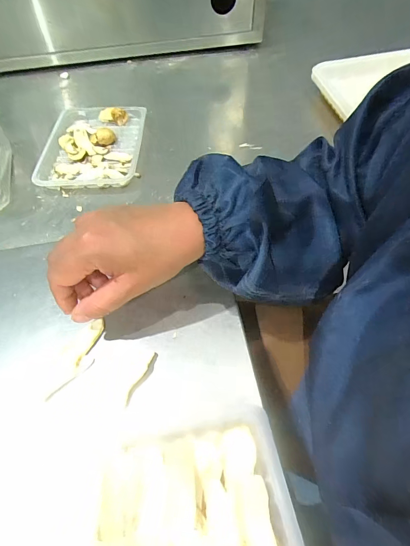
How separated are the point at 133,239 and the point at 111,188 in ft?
0.719

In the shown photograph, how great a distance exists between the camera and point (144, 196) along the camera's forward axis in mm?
423

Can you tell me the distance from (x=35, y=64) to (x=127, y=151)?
33.5 centimetres

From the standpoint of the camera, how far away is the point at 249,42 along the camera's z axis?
63.7cm

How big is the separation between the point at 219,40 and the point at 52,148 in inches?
15.96

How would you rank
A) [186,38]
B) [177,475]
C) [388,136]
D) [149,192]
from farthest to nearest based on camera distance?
[186,38] → [149,192] → [388,136] → [177,475]

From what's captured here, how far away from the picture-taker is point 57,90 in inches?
25.58

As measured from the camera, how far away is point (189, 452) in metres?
0.235

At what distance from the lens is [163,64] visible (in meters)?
0.612

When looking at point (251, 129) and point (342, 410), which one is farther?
point (251, 129)

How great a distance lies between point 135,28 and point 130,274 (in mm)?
564

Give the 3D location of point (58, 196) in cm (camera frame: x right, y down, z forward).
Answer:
(-19.4, -10.1, 42.4)

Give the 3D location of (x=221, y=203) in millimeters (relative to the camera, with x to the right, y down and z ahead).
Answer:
(13, -55, 251)

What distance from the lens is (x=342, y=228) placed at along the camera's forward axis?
0.289 metres

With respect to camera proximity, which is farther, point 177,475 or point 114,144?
point 114,144

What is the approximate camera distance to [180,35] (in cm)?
60.4

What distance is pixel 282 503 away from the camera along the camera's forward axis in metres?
0.221

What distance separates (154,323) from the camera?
0.313 metres

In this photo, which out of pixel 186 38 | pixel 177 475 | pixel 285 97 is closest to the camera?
pixel 177 475

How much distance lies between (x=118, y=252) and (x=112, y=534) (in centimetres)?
18.2

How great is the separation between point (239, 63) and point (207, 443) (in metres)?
0.671

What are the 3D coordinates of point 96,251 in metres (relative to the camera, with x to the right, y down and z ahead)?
(-0.079, -0.015, 0.233)

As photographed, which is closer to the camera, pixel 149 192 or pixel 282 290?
pixel 282 290
